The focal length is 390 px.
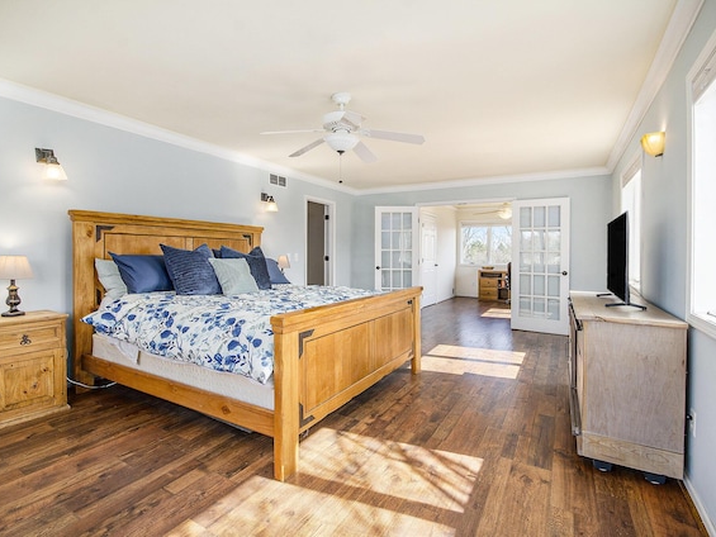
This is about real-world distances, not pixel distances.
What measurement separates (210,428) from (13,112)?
2818mm

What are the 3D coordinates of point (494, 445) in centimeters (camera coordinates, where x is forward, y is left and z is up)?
(242, -83, -108)

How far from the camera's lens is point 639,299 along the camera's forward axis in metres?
3.13

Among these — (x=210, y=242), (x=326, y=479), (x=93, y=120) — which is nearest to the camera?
(x=326, y=479)

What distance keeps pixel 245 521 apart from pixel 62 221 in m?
2.89

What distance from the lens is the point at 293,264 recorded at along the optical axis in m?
5.83

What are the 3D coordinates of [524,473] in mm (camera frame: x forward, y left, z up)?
(2106, -877, -1086)

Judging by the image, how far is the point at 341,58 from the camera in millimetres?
2492

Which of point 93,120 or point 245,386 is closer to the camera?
point 245,386

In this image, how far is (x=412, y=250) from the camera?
6992 millimetres

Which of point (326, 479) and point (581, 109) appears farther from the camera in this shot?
point (581, 109)

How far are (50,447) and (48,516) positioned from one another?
0.77m

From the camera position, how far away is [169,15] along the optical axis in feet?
6.65

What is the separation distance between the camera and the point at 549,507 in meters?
1.82

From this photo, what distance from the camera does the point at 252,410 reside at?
2130 millimetres

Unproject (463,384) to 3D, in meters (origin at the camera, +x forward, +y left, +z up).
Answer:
(3.51, -0.93, -1.03)

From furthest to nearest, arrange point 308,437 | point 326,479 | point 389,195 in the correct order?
point 389,195 > point 308,437 > point 326,479

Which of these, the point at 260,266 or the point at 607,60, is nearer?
the point at 607,60

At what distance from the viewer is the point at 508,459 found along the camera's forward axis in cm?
225

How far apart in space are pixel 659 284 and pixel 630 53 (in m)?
1.49

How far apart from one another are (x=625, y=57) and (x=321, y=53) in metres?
1.93

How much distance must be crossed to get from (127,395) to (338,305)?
2.05 m

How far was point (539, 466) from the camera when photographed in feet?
7.14
